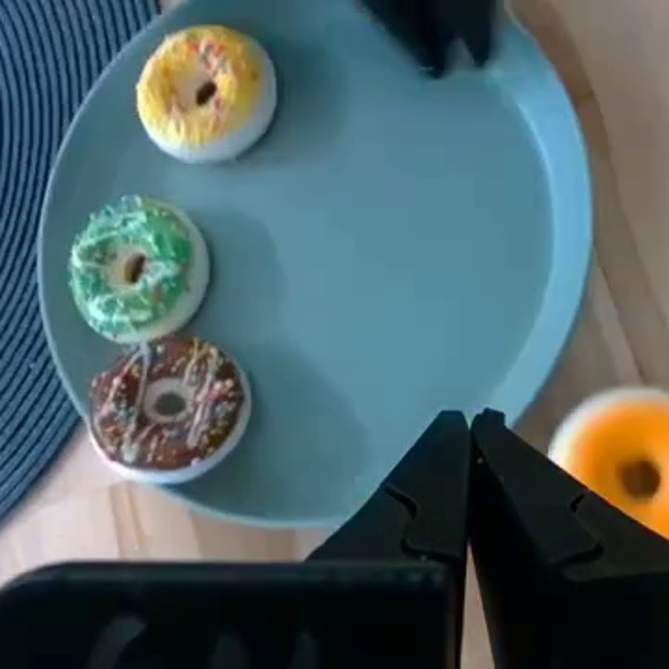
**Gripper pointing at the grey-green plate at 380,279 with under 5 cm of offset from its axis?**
Yes

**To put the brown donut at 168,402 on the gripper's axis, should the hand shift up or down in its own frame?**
Down

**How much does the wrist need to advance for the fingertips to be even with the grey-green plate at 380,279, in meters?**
Roughly 0.101 m

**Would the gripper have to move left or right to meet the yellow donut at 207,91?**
Left

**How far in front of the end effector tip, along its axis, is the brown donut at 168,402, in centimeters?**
Roughly 7.9 cm

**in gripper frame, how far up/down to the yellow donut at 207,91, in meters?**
0.066 m up

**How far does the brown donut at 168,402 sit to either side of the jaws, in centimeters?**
9.1 cm left

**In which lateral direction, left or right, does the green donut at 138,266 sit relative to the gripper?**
Left

